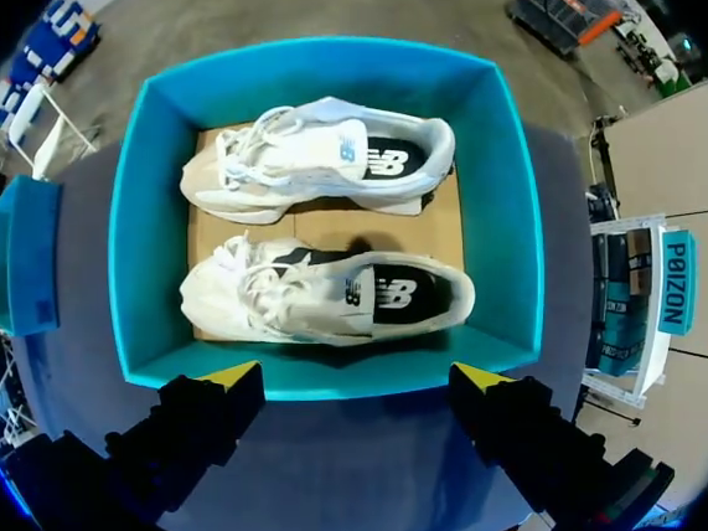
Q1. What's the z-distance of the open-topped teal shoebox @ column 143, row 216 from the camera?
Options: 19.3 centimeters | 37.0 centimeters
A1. 19.3 centimeters

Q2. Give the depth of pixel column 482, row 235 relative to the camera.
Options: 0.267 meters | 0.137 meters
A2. 0.267 meters

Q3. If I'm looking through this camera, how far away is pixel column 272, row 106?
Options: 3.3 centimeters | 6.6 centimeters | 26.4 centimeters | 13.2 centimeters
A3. 26.4 centimeters

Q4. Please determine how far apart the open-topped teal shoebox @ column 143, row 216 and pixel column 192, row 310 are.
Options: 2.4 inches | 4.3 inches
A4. 4.3 inches

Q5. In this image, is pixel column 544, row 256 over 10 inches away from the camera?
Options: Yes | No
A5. Yes

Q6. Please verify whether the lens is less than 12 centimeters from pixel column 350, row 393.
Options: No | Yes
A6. No

